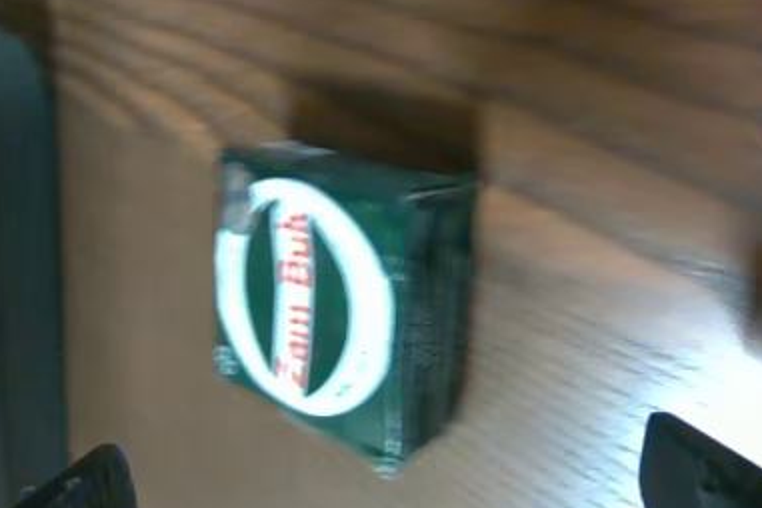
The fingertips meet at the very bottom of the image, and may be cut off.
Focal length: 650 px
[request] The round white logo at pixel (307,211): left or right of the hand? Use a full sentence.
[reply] To reach the round white logo, the hand has to go left.
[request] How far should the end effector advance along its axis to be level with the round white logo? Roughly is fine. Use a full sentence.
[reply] Along where the gripper points, the separation between its tips and the round white logo is 6 cm.
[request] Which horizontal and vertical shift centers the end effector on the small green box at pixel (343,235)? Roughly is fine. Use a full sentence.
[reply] Centering the claw on the small green box means moving it 0 cm to the left and 2 cm up.
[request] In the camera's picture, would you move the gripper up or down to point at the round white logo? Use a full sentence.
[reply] Per the wrist feed, pointing the jaws at the round white logo needs a move up.
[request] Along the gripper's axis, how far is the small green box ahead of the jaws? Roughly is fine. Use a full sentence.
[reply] The axial distance from the jaws to the small green box is 5 cm.
